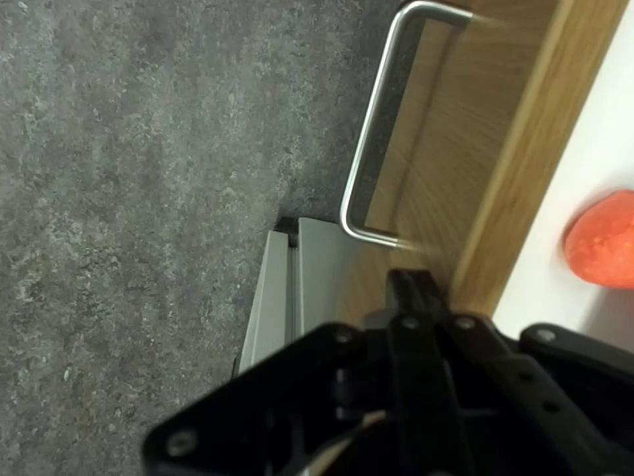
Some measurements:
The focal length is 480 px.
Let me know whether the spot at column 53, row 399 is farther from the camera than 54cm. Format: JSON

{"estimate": true}

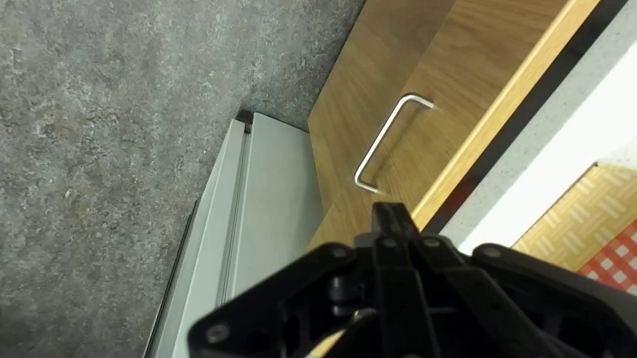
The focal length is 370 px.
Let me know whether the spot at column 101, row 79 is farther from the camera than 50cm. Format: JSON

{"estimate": true}

